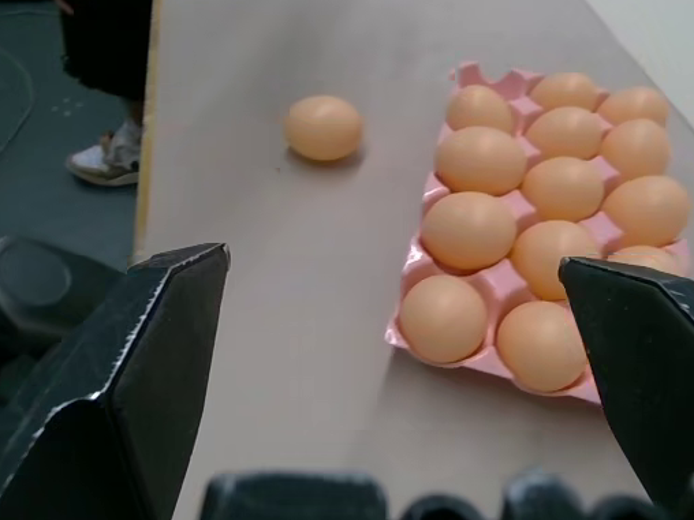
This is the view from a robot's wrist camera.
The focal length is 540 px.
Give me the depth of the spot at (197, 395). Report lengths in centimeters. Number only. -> 8.3
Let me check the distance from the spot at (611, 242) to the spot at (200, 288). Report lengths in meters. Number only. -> 0.245
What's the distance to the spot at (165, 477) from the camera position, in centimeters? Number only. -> 7.0
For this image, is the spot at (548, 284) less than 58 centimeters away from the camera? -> Yes.
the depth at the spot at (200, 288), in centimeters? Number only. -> 8.6
